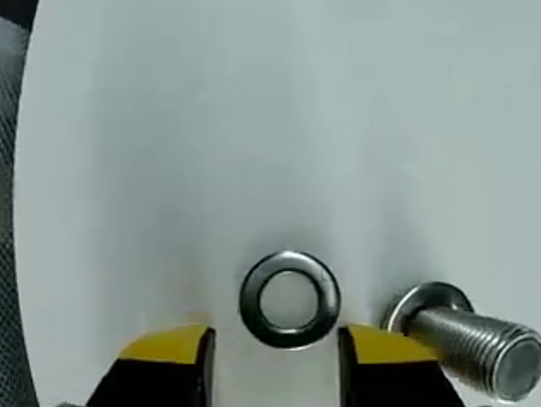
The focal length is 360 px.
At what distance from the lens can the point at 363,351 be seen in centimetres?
8.9

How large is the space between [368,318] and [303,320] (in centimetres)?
2.5

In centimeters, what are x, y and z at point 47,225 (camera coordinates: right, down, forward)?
(-9.5, 1.1, 13.4)

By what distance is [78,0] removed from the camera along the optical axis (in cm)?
15.3

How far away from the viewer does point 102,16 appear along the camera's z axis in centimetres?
15.1

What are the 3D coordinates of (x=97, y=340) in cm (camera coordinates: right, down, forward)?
(-6.9, 5.7, 12.7)

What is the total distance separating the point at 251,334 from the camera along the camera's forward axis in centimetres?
12.8

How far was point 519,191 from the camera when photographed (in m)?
0.14

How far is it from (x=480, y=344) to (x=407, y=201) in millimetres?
72

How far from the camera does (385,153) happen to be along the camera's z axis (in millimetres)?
139

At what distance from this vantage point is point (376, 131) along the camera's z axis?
140 mm

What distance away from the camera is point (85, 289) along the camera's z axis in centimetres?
13.0

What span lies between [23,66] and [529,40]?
28.6 centimetres

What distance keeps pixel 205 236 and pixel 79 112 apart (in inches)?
3.15

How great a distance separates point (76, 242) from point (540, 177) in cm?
20.9

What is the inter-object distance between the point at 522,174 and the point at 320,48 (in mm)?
110

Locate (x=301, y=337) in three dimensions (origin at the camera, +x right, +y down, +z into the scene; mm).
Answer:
(11, 49, 126)

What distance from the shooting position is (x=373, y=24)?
0.488 feet
